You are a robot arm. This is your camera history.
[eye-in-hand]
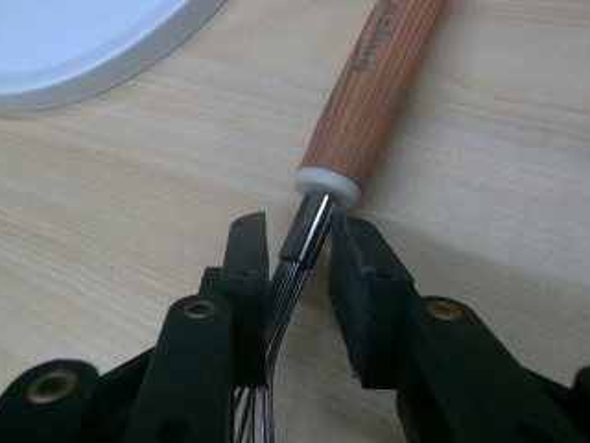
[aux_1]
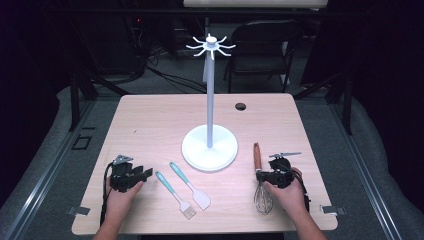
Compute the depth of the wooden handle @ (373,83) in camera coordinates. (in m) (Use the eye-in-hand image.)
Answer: ~0.095 m
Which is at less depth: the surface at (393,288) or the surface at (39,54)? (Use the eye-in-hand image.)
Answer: the surface at (393,288)
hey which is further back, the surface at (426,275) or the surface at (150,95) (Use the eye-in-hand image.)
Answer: the surface at (150,95)
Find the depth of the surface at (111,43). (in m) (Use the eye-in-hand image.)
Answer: ~0.154 m
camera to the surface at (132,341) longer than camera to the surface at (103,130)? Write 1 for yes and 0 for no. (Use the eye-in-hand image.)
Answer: 0
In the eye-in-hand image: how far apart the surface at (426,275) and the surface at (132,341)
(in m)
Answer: ~0.095 m
